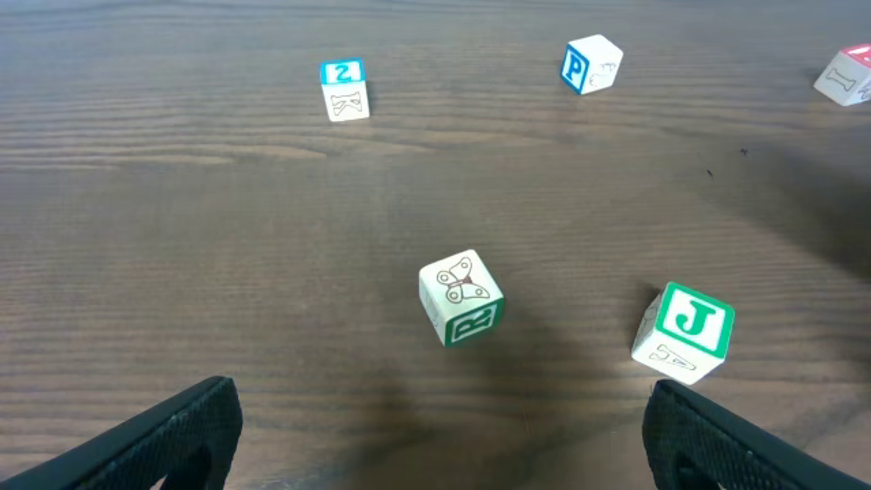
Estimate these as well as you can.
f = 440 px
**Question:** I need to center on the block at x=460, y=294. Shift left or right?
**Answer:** right

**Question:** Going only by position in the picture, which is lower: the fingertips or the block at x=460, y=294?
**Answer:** the fingertips

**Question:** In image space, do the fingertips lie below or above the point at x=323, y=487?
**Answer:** above

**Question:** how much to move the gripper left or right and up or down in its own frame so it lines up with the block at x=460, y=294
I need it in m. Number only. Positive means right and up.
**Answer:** 0.011, -0.035

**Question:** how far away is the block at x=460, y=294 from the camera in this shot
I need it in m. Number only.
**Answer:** 0.199

